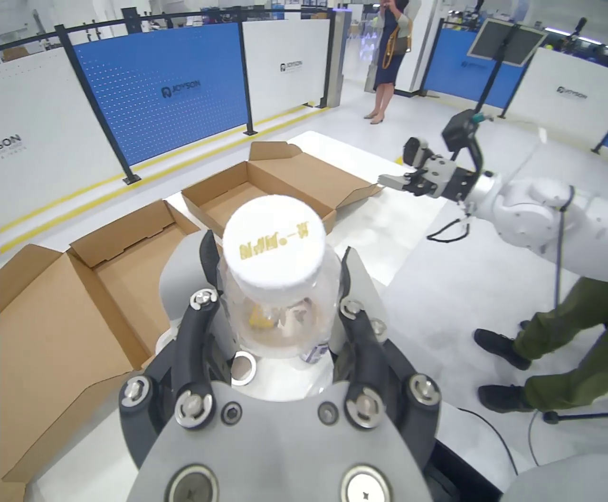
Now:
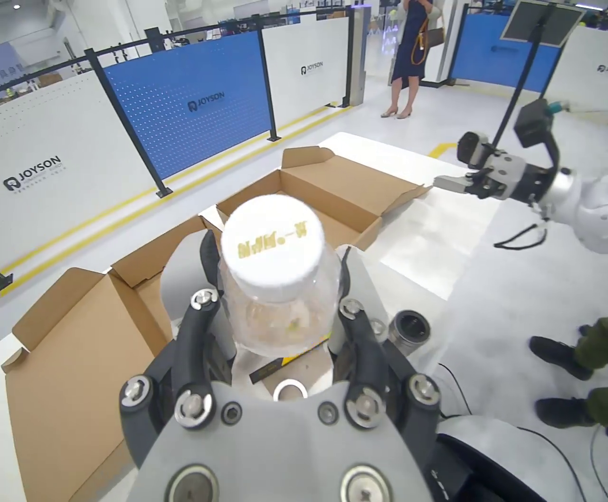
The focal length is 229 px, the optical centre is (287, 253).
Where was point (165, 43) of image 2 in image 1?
[142, 25]
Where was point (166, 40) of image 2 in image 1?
[144, 21]
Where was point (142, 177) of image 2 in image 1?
[108, 162]
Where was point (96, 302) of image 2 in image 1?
[53, 280]
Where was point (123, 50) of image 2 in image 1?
[97, 28]
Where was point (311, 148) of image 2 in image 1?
[279, 143]
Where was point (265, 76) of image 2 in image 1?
[243, 69]
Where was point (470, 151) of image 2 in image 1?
[413, 155]
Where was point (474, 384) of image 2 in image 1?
[423, 371]
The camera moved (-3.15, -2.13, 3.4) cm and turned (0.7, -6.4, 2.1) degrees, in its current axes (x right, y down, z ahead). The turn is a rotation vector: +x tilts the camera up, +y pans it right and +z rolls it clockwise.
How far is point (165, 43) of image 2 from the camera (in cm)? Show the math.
Match in image 1: (142, 25)
Lens distortion: too large to triangulate
Depth: about 167.4 cm
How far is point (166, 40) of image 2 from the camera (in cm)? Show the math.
Match in image 1: (144, 21)
Lens distortion: too large to triangulate
Depth: about 167.1 cm
